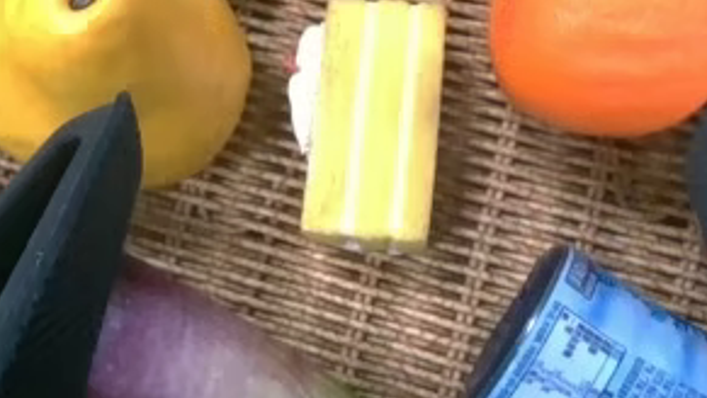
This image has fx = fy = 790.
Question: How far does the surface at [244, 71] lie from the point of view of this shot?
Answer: Close to 207 mm.

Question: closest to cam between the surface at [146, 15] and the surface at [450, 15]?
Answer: Closer: the surface at [146, 15]

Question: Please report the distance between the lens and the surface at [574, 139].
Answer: Estimated at 231 mm.

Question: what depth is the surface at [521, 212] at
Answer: I'd say 230 mm.

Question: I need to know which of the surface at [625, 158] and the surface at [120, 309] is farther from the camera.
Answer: The surface at [625, 158] is the more distant one.

